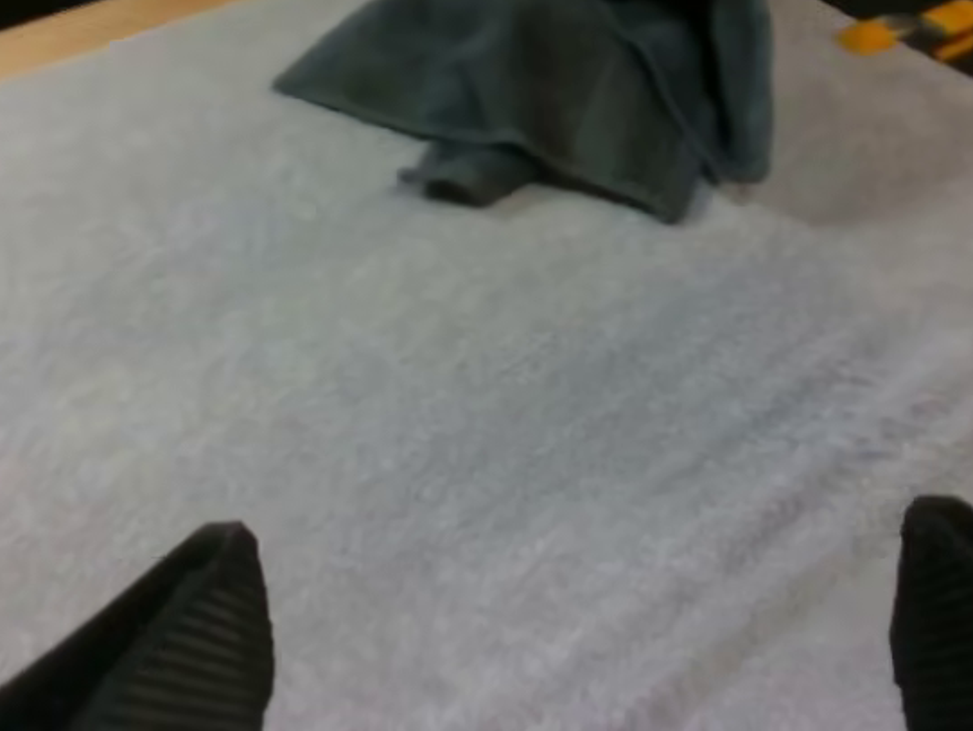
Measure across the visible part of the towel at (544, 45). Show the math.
Physical size ≈ 26.3 cm
Opposite edges: (334, 28), (770, 65)
Size in pixels = sqrt((770 - 334)^2 + (65 - 28)^2) = 438 px
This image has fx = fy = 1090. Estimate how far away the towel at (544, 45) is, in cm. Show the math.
Distance = focal length * physical size / size in pixels = 1090 * 26.3 / 438 = 65.4 cm
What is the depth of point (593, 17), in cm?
63.1
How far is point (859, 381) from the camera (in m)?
0.509
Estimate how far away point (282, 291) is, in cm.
52.3
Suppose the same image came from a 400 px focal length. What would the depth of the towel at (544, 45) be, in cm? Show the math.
Distance = focal length * physical size / size in pixels = 400 * 26.3 / 438 = 24.0 cm
